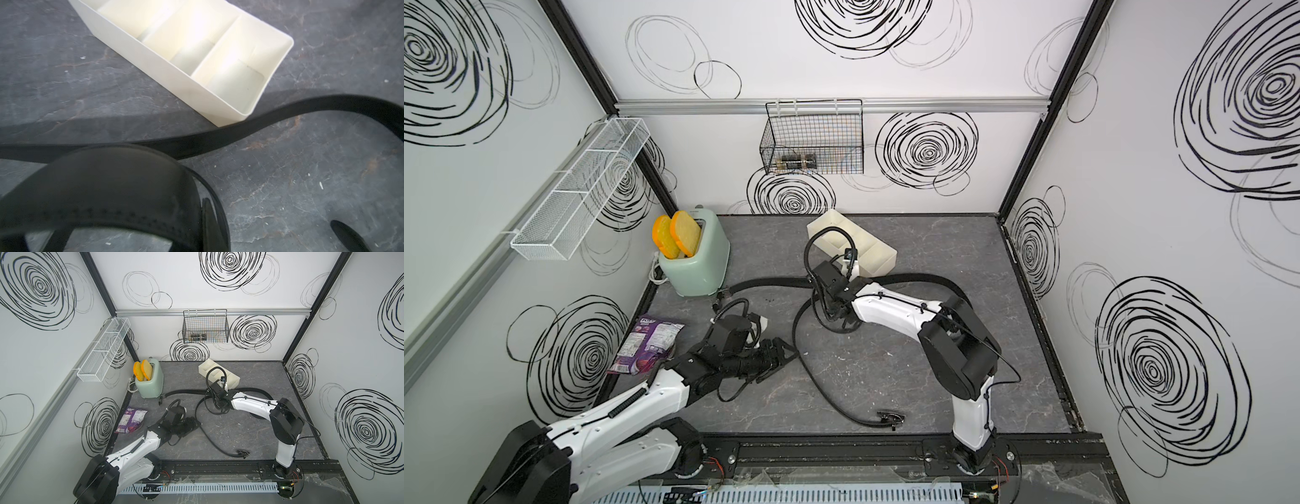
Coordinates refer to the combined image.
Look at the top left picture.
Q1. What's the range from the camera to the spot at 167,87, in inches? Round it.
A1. ~9 in

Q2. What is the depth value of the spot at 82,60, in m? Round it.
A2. ~0.24 m

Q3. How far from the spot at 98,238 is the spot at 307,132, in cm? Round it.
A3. ~32 cm

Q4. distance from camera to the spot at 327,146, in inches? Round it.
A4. ~8 in

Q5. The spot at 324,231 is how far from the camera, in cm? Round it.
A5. ~19 cm

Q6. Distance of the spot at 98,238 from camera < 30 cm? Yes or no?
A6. Yes

